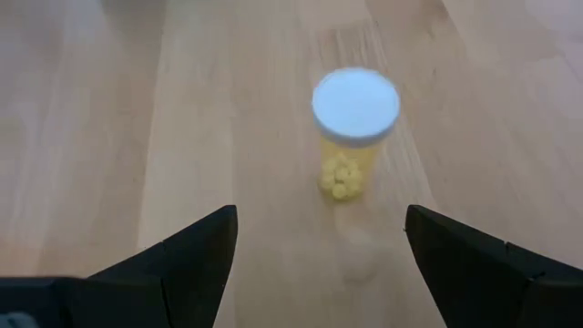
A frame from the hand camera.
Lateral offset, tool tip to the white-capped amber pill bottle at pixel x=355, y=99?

Best guess: 0.9 cm right.

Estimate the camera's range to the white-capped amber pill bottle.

The camera is 9.0 cm from the white-capped amber pill bottle.

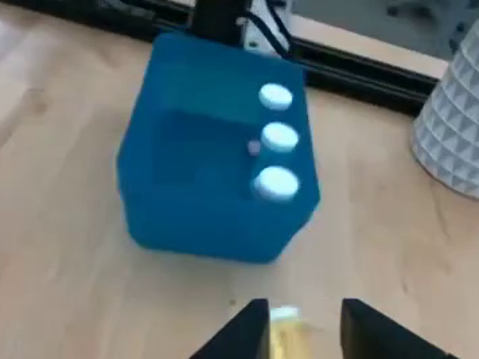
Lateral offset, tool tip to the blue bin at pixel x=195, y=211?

Best guess: 5.1 cm left.

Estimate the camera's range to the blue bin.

The camera is 26.2 cm from the blue bin.

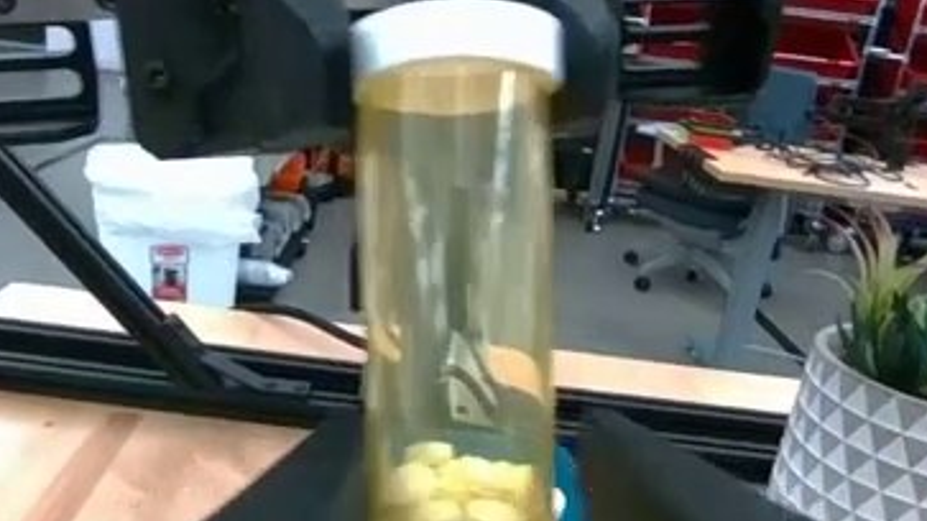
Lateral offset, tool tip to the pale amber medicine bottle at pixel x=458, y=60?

Best guess: 0.3 cm left.

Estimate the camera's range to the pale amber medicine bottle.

The camera is 9.6 cm from the pale amber medicine bottle.

